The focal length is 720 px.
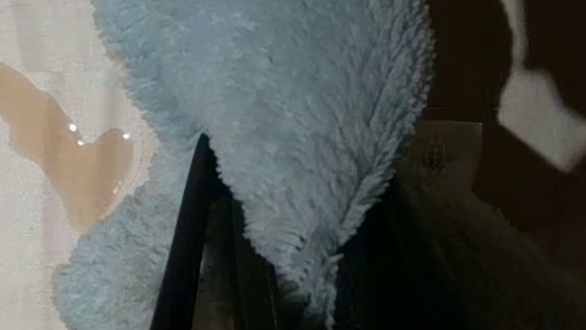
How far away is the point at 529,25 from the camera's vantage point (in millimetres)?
202

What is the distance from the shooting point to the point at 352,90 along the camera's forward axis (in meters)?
0.099

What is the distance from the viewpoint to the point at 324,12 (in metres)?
0.100

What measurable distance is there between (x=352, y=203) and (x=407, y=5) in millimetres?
29

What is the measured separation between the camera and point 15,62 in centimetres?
22.4

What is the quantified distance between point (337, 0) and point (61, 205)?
15.8cm

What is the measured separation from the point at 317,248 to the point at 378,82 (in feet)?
0.080

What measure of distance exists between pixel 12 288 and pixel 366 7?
185mm

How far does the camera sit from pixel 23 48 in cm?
22.3

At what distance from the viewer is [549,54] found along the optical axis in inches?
7.98

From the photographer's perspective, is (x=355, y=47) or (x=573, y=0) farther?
(x=573, y=0)

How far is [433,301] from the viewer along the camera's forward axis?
0.089m

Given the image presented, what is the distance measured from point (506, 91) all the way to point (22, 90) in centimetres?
14.7

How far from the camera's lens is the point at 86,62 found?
0.726 feet

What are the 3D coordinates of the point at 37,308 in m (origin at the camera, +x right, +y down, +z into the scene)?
(-0.087, 0.049, 0.238)

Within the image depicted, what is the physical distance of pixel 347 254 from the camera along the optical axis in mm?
98

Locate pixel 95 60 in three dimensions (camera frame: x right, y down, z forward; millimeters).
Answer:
(-62, -32, 221)

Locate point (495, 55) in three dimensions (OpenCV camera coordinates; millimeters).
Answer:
(55, -30, 204)

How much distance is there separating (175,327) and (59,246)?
0.533 ft
